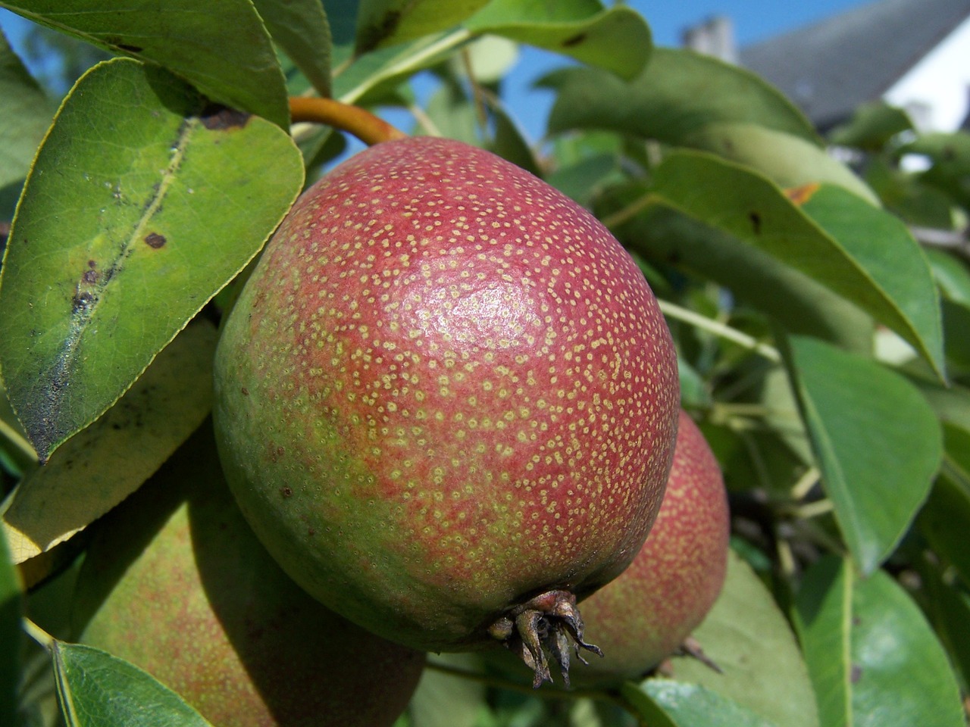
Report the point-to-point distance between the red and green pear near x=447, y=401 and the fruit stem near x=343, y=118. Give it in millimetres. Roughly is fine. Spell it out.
Seventy-four millimetres
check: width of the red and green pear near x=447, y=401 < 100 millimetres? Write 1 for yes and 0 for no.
1
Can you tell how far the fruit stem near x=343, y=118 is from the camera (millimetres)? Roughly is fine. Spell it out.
Two hundred thirty millimetres
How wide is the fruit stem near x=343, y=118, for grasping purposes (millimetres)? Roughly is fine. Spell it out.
Five millimetres
